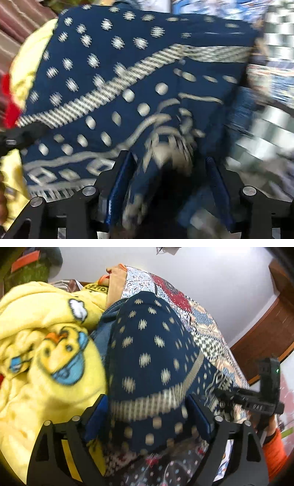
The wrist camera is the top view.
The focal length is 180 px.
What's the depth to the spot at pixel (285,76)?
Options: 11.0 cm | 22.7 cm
11.0 cm
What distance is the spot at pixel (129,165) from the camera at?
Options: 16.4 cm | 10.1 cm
10.1 cm
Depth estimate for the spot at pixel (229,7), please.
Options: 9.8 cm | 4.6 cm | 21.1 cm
21.1 cm
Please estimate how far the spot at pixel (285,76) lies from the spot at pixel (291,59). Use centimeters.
2.1 cm
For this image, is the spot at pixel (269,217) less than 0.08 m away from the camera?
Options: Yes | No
Yes
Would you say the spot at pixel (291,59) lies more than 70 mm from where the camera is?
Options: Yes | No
Yes
